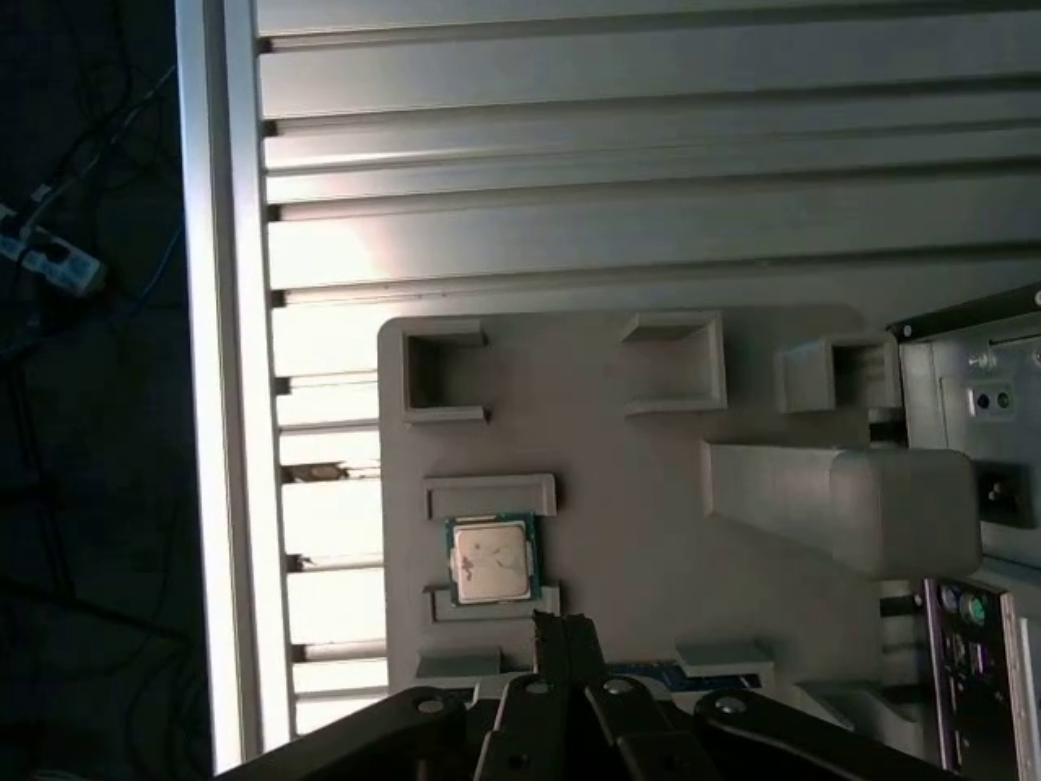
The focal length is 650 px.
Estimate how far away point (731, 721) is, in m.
0.103
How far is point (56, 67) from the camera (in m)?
1.127
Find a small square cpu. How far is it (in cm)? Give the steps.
Pixel: (493, 554)
Endpoints: (448, 563), (536, 555)
Span in pixels = √((536 − 448)² + (563 − 555)²) = 88 px
Physical span ≈ 3.7 cm
Depth = focal length × physical span / span in pixels = 650 × 3.7 / 88 = 27.3 cm
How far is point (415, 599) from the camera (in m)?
0.279
